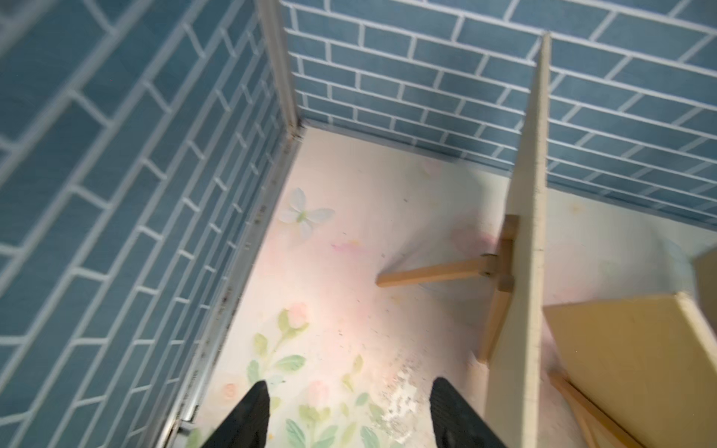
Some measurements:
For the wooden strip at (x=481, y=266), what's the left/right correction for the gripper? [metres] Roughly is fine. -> 0.16 metres right to line up with the wooden strip at (x=481, y=266).
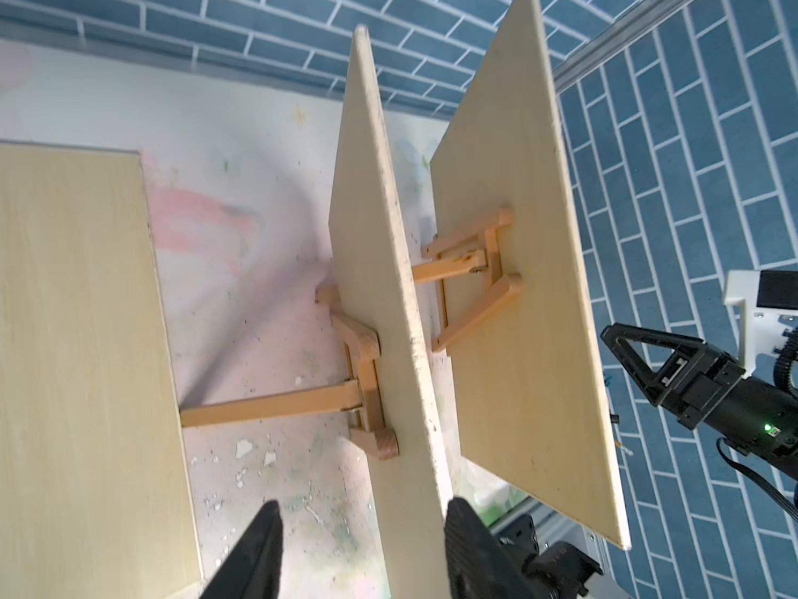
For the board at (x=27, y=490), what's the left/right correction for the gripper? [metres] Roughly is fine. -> 0.30 metres left to line up with the board at (x=27, y=490).
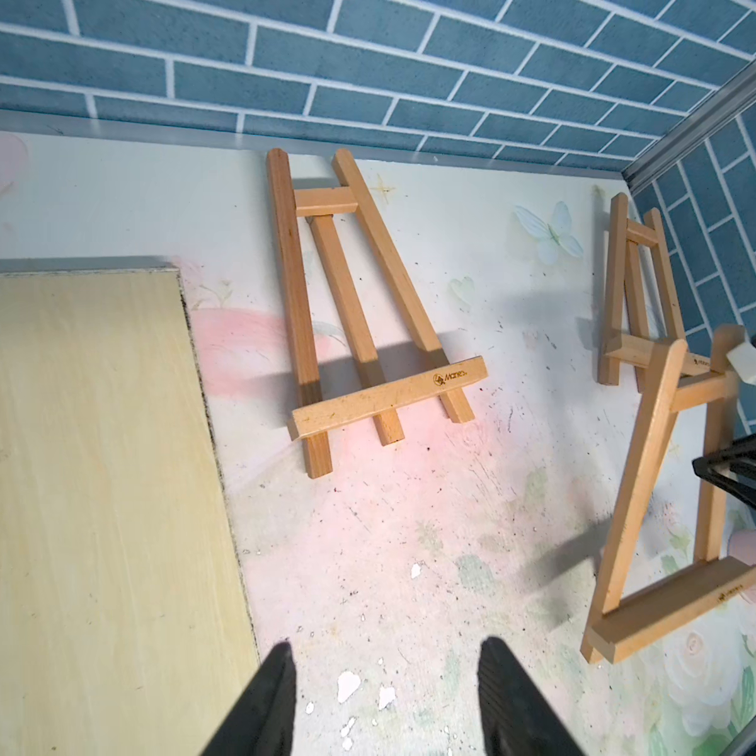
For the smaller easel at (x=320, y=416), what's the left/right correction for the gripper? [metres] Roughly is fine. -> 0.05 metres left to line up with the smaller easel at (x=320, y=416).
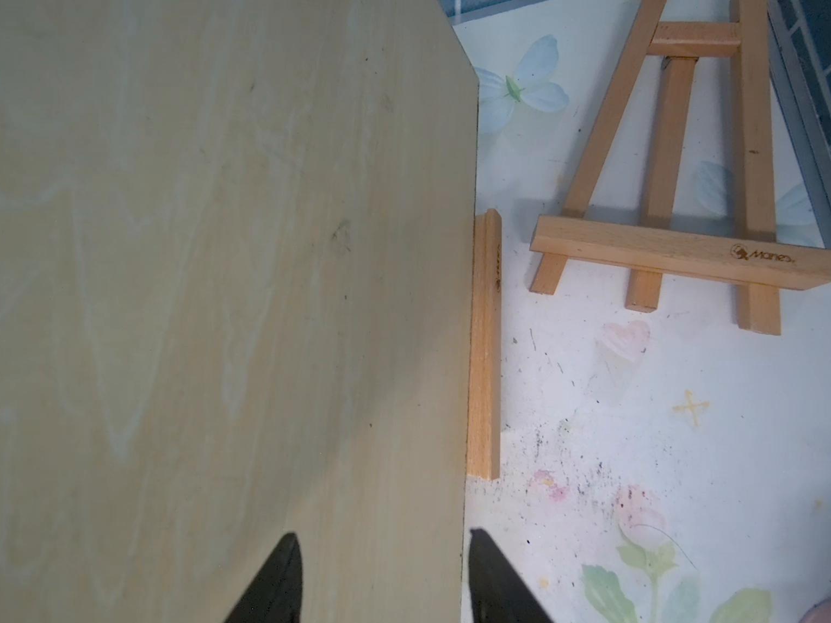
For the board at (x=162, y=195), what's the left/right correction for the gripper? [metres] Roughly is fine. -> 0.07 metres left to line up with the board at (x=162, y=195).
